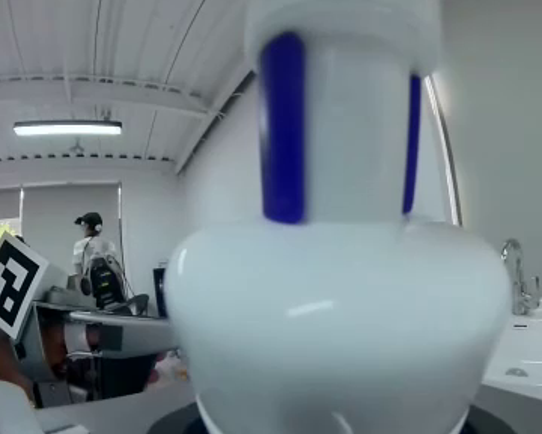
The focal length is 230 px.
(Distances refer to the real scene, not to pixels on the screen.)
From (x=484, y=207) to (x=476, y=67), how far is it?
26.73 inches

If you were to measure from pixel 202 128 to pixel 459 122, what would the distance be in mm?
2707

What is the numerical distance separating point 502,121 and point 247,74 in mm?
2196

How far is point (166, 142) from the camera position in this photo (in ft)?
11.110

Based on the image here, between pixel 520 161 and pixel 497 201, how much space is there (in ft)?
0.630

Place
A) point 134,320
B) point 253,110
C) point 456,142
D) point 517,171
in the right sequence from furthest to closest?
1. point 253,110
2. point 456,142
3. point 517,171
4. point 134,320

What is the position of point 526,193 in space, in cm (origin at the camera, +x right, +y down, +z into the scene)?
(96.5, -14.1, 54.5)

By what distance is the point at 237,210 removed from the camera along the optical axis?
2223mm

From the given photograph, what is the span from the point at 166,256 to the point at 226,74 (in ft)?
8.839

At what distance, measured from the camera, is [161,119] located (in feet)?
9.158

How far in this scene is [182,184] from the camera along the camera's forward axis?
12.844 feet

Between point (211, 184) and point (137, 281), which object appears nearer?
point (211, 184)

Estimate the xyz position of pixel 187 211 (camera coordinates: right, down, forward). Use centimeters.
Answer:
(-137.9, -10.3, 384.7)

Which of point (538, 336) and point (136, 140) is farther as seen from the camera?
point (136, 140)

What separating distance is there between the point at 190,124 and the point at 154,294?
2486 mm

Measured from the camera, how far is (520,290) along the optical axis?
40.0 centimetres

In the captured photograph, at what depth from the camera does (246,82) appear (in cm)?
221.2

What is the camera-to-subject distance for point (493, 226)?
0.655 meters

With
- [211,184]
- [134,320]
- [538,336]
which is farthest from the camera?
[211,184]

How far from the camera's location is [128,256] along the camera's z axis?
132.82 inches

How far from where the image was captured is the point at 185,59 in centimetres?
195.7

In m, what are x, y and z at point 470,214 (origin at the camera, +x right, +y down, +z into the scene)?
(0.842, -0.040, 0.742)

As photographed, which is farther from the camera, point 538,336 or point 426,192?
point 426,192
